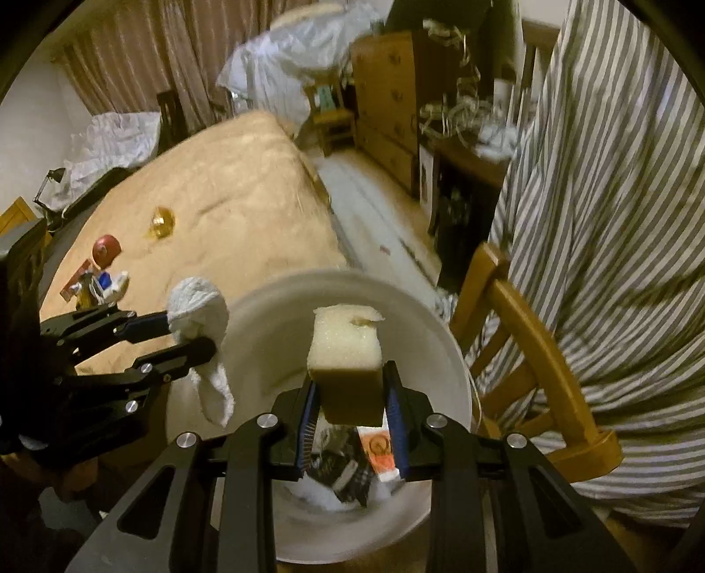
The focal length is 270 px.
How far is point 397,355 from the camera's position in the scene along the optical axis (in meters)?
0.266

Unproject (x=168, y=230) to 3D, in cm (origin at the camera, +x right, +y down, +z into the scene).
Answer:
(-37.1, -13.7, 44.3)

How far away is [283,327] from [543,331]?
0.272 m

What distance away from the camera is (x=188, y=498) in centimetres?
4.3

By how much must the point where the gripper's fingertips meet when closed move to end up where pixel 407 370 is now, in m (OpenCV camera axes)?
(0.053, 0.034, 0.126)

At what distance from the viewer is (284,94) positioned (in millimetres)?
1499

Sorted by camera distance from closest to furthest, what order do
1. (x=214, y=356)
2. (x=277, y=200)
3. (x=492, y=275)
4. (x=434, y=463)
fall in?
(x=434, y=463)
(x=214, y=356)
(x=492, y=275)
(x=277, y=200)

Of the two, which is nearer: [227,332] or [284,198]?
[227,332]

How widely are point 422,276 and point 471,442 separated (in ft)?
3.122

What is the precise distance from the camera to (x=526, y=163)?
44.9 cm

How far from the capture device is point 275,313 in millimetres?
279

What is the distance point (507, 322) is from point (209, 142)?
46.88 inches

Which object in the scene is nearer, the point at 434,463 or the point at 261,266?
the point at 434,463

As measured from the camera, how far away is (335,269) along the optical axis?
25.6cm

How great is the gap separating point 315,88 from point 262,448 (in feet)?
7.173

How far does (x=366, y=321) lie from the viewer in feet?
0.382

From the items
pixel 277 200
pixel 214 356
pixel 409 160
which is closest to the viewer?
pixel 214 356

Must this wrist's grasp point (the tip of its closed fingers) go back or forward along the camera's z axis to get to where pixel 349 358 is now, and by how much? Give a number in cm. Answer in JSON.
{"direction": "back", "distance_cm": 2.8}

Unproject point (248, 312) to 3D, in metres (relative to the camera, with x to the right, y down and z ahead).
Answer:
(-0.106, 0.014, 0.262)

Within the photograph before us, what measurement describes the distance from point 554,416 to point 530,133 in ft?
1.850

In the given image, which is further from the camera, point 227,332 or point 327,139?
point 327,139

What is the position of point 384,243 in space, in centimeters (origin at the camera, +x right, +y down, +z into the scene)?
(13.5, -22.9, 111.6)

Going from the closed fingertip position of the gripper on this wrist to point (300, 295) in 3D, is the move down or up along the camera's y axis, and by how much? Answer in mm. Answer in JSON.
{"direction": "up", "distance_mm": 39}

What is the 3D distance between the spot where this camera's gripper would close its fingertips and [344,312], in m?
0.032

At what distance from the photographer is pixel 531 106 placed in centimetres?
54.8

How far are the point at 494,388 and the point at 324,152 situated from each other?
6.183 feet

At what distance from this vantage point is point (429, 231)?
109.8 cm
